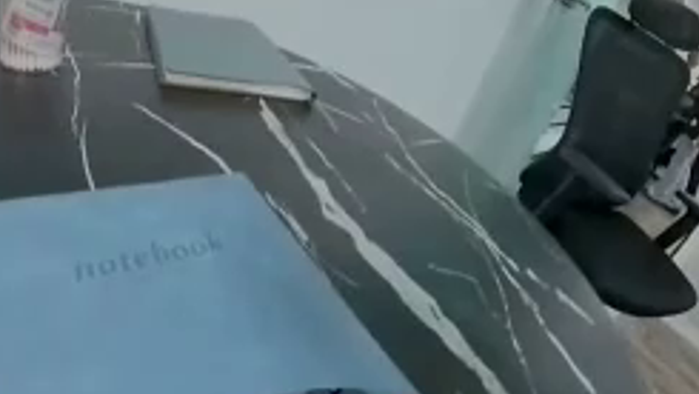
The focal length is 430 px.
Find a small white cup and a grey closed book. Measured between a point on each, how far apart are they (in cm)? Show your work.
Small white cup: at (29, 18), depth ≈ 27.4 cm
Grey closed book: at (229, 52), depth ≈ 44.3 cm
Gap across the image ≈ 12.0 cm
Depth gap = 44.3 - 27.4 = 16.9 cm
Total distance = sqrt(gap across the image^2 + depth gap^2) = sqrt(12.0^2 + 16.9^2) = 20.7 cm
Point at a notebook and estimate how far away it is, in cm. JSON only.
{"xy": [164, 306], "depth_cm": 17.8}
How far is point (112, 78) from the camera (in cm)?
33.5
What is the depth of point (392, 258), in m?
0.265
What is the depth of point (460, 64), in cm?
128.7
